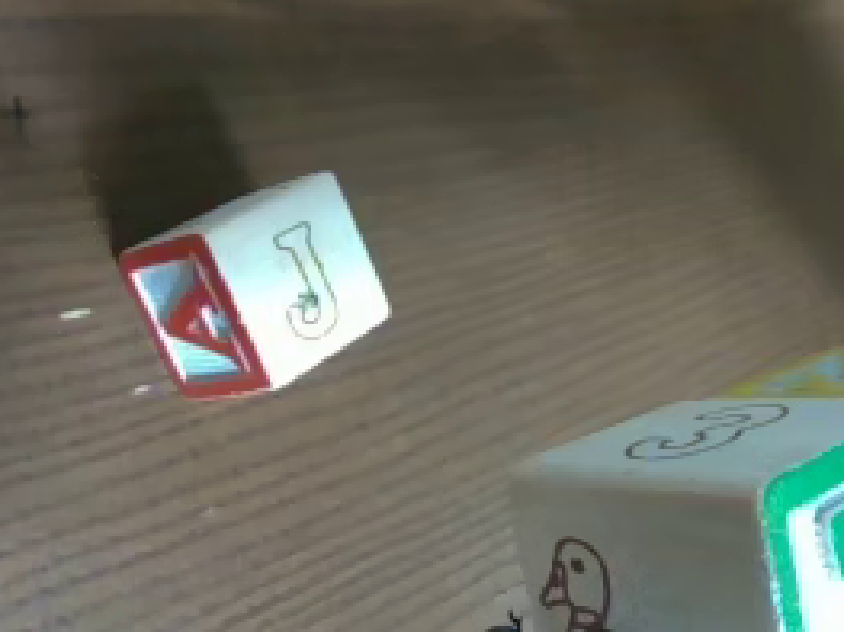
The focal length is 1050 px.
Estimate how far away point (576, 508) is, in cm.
9.6
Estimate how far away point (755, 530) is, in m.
0.084
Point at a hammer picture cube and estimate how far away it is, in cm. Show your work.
Location: (258, 283)
Opposite edges: (156, 339), (364, 246)
Span in pixels = √((364 − 156)² + (339 − 246)²) = 228 px
Physical span ≈ 4.1 cm
Depth = focal length × physical span / span in pixels = 1050 × 4.1 / 228 = 18.9 cm
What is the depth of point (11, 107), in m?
0.176
